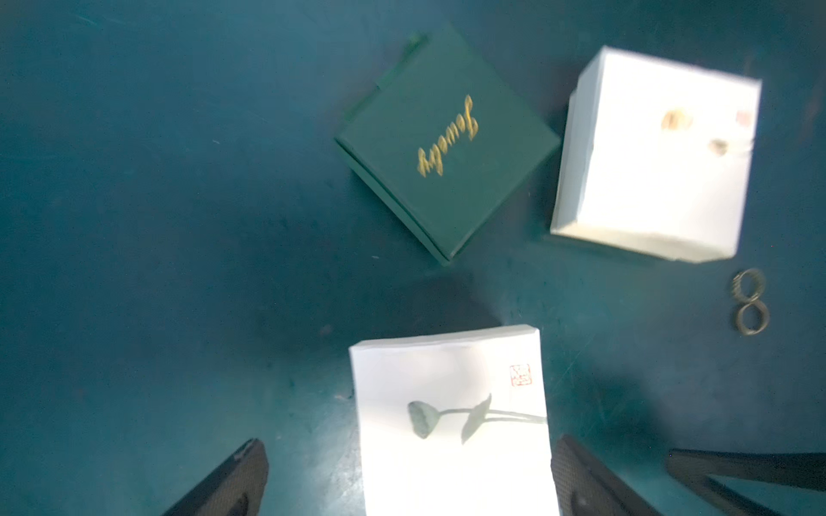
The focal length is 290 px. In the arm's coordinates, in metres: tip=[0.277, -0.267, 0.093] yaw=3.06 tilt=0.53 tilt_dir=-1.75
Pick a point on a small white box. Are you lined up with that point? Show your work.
Small white box: pixel (661, 126)
Where the gripper would land: (403, 395)
Offset right in the picture ≈ 0.134 m
Offset up in the picture ≈ 0.124 m
Picture right, in the arm's axes = (cos(yaw), sin(yaw)) = (cos(3.06), sin(3.06)) = (-0.997, 0.082)
Picture up, in the arm's axes = (-sin(yaw), cos(yaw)) = (-0.082, -0.997)
Move = offset right × picture right + offset up × picture up = 0.134 × (-0.997, 0.082) + 0.124 × (-0.082, -0.997) = (-0.144, -0.113) m
Goal = tip + move = (0.277, -0.267) + (-0.144, -0.113) = (0.133, -0.380) m
Distance to move = √((-0.144)² + (-0.113)²) = 0.183 m
Lined up (within 0.02 m)? 0.183 ≥ 0.02, so no
